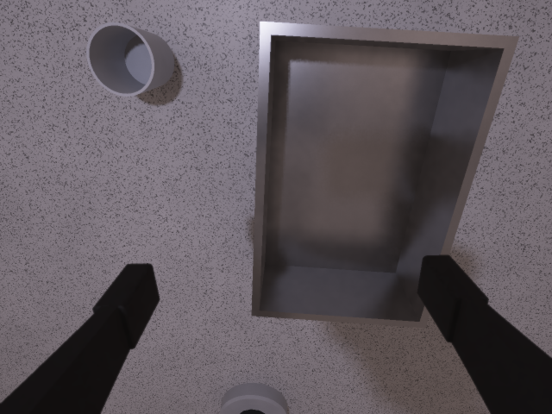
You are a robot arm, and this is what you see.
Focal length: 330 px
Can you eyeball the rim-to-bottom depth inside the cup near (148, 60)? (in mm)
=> about 48 millimeters
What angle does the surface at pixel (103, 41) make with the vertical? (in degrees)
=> about 3°
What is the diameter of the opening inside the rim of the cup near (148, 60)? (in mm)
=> about 43 millimeters
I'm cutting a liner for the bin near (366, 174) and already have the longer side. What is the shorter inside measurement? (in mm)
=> about 137 millimeters
